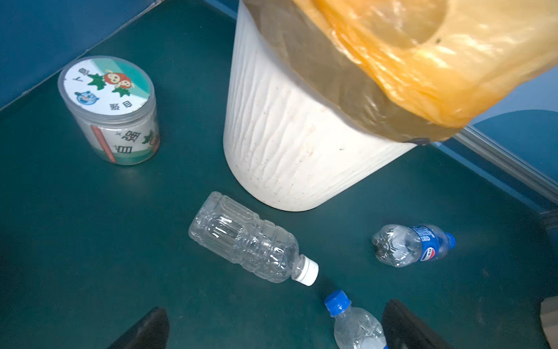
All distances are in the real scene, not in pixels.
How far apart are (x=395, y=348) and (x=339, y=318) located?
0.21 meters

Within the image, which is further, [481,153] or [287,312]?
[481,153]

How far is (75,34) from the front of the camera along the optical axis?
1.072 ft

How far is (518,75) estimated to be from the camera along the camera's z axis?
0.394 feet

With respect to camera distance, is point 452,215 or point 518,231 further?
point 518,231

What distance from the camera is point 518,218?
57.6cm

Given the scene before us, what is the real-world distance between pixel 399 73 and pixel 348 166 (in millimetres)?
98

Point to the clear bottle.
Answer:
[248,245]

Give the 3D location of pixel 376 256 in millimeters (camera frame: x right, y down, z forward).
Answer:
(159, 126, 347)

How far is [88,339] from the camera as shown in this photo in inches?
7.38

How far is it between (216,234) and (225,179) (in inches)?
4.04

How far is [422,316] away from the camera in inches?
13.26

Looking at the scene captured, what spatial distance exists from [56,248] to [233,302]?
193 mm

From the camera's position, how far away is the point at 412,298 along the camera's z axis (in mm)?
344

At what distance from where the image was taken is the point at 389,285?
338 mm

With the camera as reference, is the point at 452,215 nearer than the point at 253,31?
No

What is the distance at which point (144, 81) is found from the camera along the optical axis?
23.4 cm

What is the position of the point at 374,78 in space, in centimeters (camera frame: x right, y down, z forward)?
(5.5, -5.2, 12.9)
